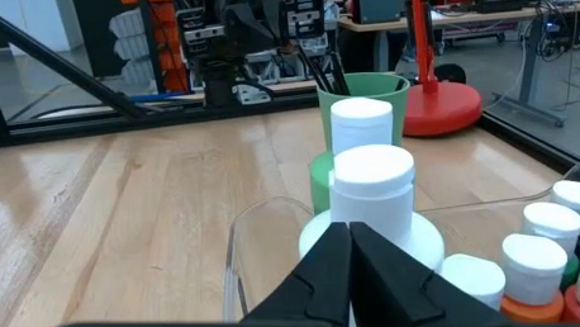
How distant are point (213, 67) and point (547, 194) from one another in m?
0.512

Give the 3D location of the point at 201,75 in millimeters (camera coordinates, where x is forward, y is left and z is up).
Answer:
(681, 144, 145)

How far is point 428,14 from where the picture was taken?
1.778ft

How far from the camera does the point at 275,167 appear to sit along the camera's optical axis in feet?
1.687

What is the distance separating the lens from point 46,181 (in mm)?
534

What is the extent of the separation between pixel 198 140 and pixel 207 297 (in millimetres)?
342

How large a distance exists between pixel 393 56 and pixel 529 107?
1.055 m

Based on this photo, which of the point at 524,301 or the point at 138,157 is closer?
the point at 524,301

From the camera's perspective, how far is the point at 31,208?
1.545ft

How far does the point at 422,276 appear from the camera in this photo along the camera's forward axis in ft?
0.234

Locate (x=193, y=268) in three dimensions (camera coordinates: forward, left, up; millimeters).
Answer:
(353, 83, -90)

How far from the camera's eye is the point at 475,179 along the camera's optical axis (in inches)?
17.42

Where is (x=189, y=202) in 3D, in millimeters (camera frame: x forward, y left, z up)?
(456, 111, -43)

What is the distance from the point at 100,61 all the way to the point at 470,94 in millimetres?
3697

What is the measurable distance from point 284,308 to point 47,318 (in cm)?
32.5

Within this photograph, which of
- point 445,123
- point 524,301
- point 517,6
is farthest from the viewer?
point 517,6

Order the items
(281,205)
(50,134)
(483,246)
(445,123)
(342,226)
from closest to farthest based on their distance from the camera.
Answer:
1. (342,226)
2. (483,246)
3. (281,205)
4. (445,123)
5. (50,134)

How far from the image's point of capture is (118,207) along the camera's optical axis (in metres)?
0.458

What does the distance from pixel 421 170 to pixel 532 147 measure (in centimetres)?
14.2

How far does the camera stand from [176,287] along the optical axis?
332mm

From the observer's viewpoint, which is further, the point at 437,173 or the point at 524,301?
the point at 437,173

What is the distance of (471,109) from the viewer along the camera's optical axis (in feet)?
1.817

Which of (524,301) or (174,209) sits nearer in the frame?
(524,301)
